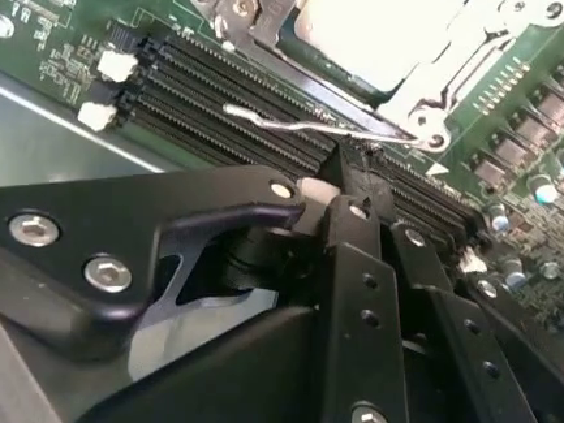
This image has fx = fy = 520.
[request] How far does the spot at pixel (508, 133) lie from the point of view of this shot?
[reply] 0.179m
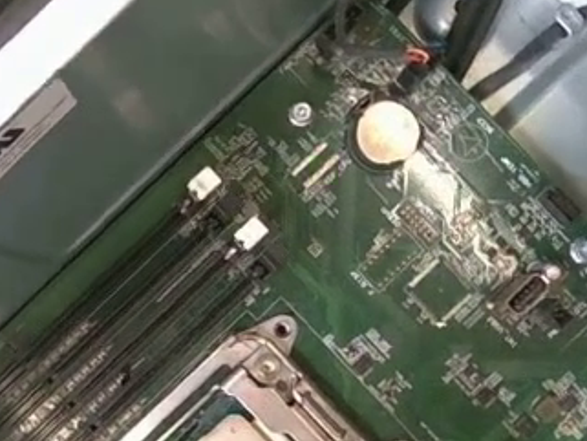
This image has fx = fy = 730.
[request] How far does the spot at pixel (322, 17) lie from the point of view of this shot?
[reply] 0.241m
